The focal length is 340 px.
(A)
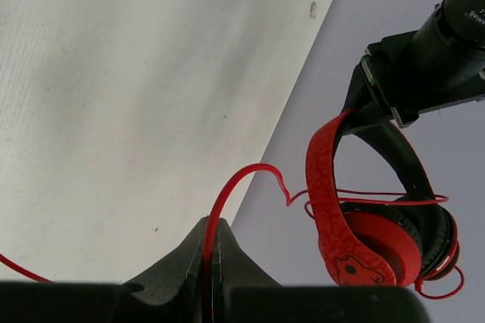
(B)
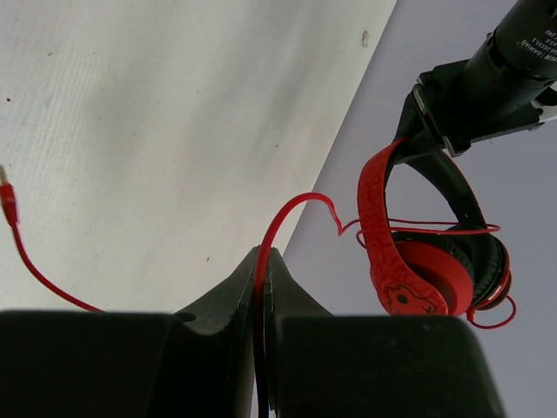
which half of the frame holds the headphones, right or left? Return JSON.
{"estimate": "right"}
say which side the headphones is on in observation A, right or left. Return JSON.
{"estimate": "right"}
